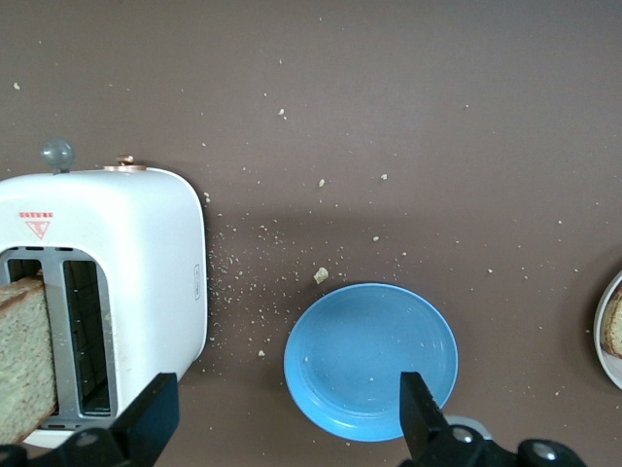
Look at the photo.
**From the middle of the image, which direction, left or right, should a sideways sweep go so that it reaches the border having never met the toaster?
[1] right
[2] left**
1

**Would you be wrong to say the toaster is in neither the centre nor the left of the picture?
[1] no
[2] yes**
2

